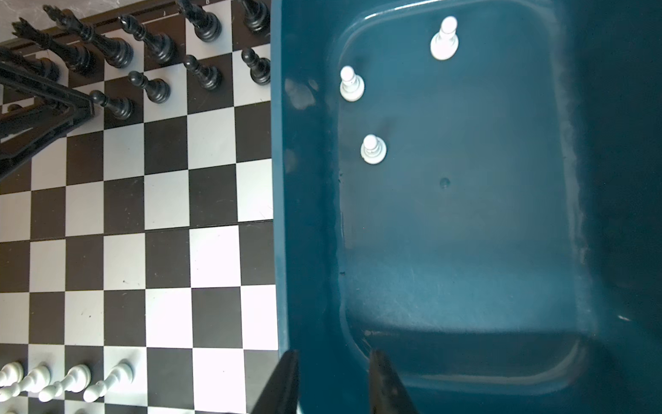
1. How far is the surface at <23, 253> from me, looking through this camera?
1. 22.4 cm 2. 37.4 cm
1. 22.4 cm
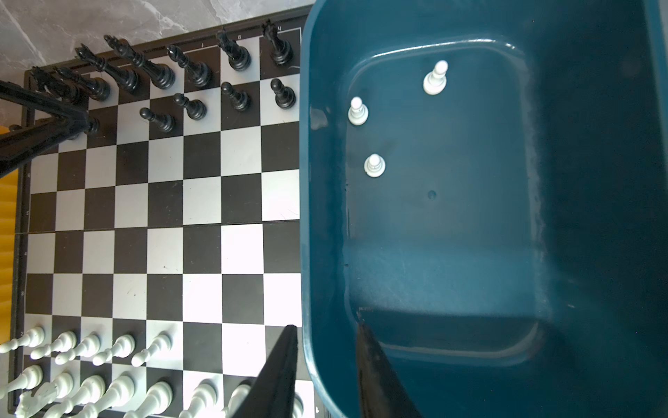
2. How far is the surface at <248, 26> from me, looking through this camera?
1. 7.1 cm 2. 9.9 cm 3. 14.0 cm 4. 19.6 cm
4. 19.6 cm
